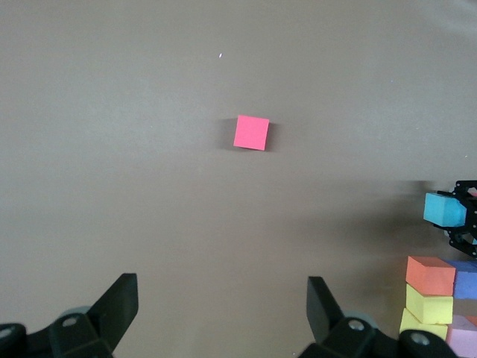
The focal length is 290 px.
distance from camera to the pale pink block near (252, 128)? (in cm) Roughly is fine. The pale pink block near (252, 128) appears at a camera distance of 55 cm.
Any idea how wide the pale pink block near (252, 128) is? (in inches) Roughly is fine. For the pale pink block near (252, 128), the width is 2 in.
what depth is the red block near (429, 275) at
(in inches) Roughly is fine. The red block near (429, 275) is at a depth of 23 in.
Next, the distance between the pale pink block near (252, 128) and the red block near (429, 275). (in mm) Straight-line distance, the pale pink block near (252, 128) to the red block near (429, 275): 465 mm.
